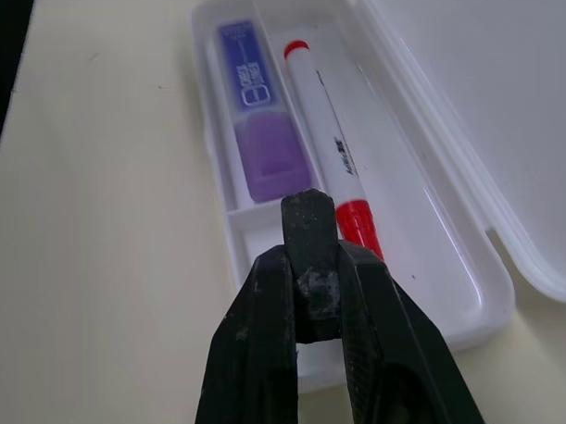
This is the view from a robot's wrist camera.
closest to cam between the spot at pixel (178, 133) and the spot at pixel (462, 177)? The spot at pixel (462, 177).
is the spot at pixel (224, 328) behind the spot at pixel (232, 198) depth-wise No.
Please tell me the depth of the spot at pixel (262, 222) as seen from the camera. 5.9 inches.
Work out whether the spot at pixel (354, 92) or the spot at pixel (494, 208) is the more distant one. The spot at pixel (354, 92).
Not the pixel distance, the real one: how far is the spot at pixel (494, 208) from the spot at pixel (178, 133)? 5.7 inches.
